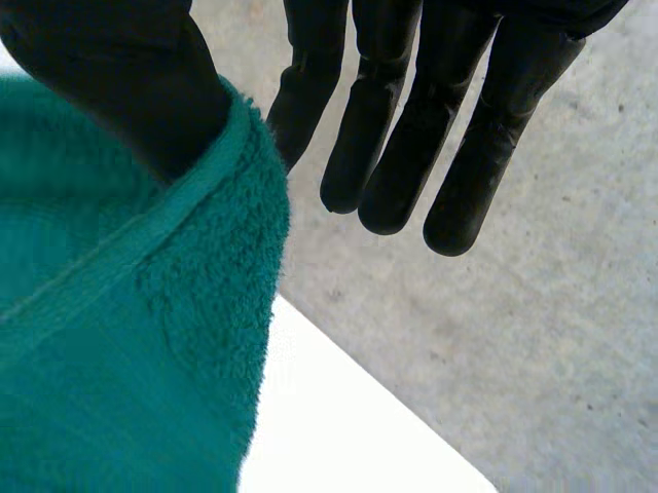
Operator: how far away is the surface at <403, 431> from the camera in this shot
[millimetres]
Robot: 648 mm
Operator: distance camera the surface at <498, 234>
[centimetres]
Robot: 68.0 cm
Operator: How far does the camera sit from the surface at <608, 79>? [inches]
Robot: 24.4 in
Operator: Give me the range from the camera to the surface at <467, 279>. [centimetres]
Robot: 69.8 cm
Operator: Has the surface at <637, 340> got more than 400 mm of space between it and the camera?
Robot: Yes
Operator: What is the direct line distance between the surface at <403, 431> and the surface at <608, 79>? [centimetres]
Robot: 63.9 cm
